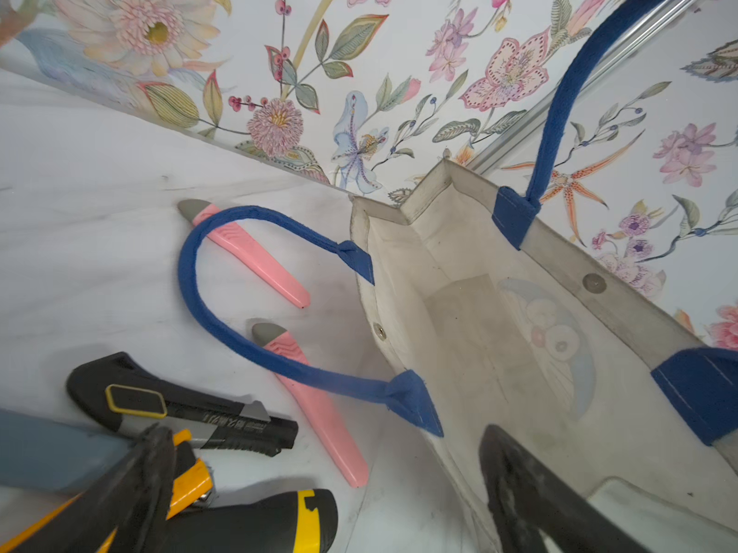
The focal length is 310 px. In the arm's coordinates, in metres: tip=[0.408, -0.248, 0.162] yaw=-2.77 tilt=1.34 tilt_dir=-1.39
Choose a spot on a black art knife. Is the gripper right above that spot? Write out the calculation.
Black art knife: at (187, 411)
Spot straight below the gripper: (163, 523)
Offset right in the image ≈ -0.010 m, after correcting for the viewing angle (in raw pixels, the point is right of the landing spot)
Offset up in the image ≈ 0.051 m
Image right, in the arm's axes = (cos(yaw), sin(yaw)) = (cos(-2.77), sin(-2.77)) = (-0.932, -0.363)
Image up, in the arm's axes = (-sin(yaw), cos(yaw)) = (0.363, -0.932)
Move = offset right × image right + offset up × image up = -0.010 × (-0.932, -0.363) + 0.051 × (0.363, -0.932) = (0.028, -0.044) m
Goal = tip + move = (0.408, -0.248) + (0.028, -0.044) = (0.436, -0.292) m
Distance to move = √(0.028² + (-0.044)²) = 0.052 m
Lined up (within 0.02 m)? 0.052 ≥ 0.02, so no
